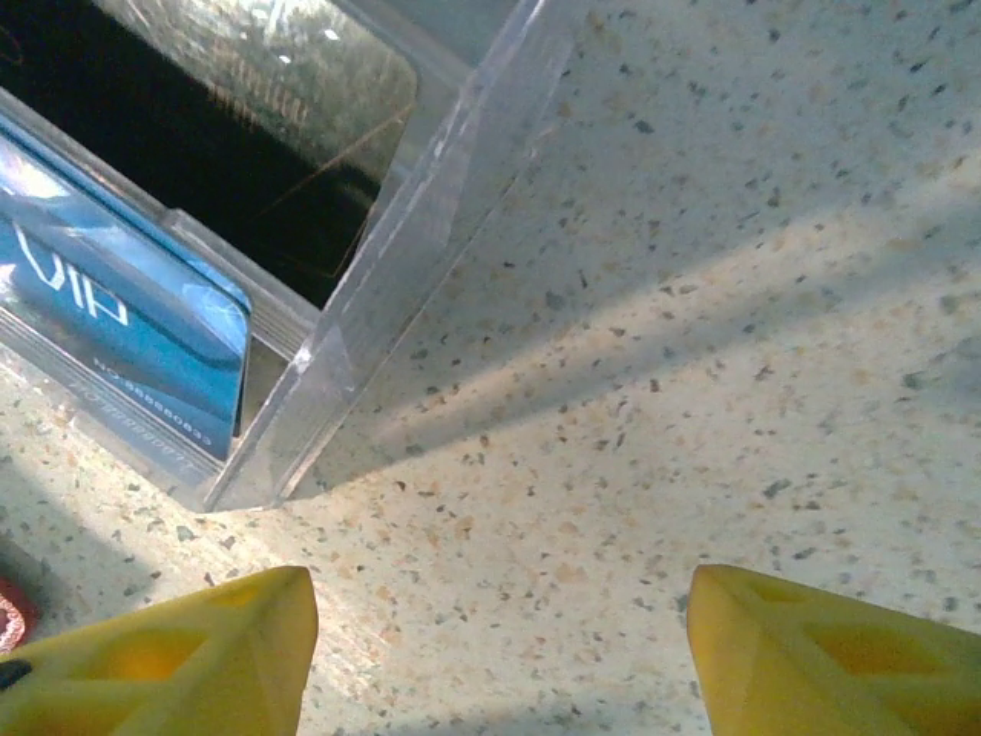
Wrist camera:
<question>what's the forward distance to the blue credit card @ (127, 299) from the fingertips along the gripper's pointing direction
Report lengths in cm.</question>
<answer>1.8cm</answer>
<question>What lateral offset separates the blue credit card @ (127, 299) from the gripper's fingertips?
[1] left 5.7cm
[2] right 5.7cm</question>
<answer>[1]</answer>
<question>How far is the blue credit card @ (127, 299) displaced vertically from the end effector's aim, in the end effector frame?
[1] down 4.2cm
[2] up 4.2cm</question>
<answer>[2]</answer>
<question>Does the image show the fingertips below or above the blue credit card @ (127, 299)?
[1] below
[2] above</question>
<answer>[1]</answer>
